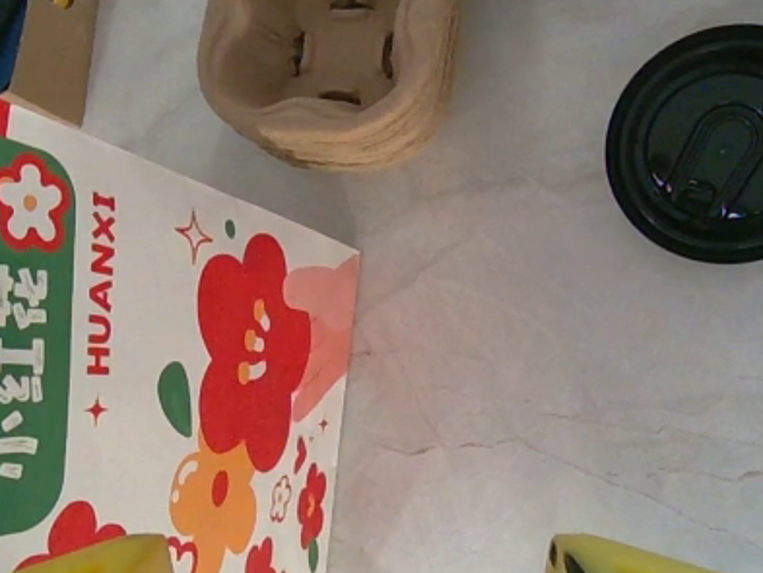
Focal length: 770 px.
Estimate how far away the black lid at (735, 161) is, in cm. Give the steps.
Actual span ~ 8.9 cm
Edge pixels: (735, 26), (735, 261)
Span in the image = 261 - 26 = 235 px
Distance from the camera = focal length * actual span / span in the image = 770 * 8.9 / 235 = 29.2 cm
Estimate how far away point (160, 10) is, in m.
0.462
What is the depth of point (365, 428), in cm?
37.4
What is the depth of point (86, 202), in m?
0.206
